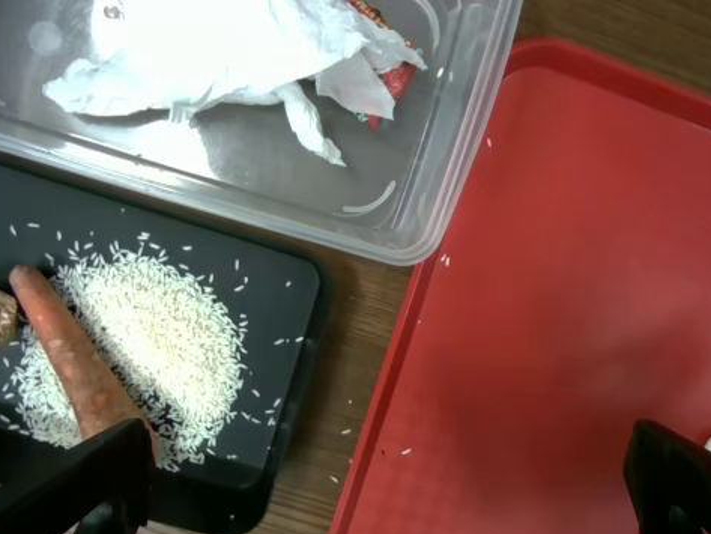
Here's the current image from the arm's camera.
Query: What is the vertical displacement of the napkin seen at (214, 62) from the gripper axis in the tool frame? [centimetres]
Result: Up 5.7 cm
Query: Is the black tray seen at (274, 303) positioned to the left or right of the gripper in this frame?
Result: Left
Query: The napkin seen at (214, 62) is on the left or the right of the end effector?
Result: Left
Query: Depth estimate for the black tray seen at (274, 303), please. [centimetres]
Result: Roughly 32.3 cm
Query: From the camera, how far is the napkin seen at (214, 62)? [centimetres]
Result: Roughly 28.2 cm
